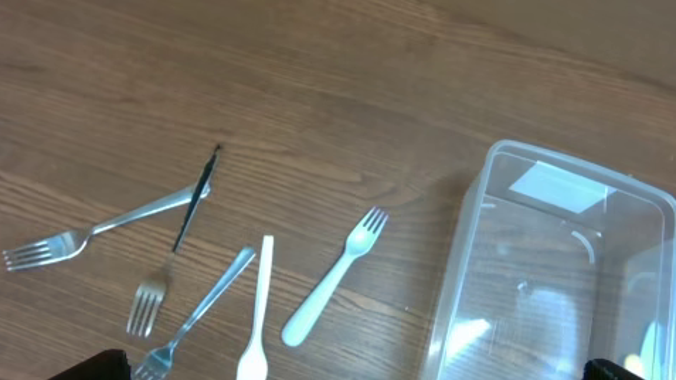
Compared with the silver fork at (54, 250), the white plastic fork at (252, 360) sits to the right in the photo.
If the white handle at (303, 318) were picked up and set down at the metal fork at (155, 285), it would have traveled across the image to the left.
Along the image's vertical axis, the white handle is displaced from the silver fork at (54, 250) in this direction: down.
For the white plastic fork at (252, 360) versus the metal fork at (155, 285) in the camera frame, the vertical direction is down.
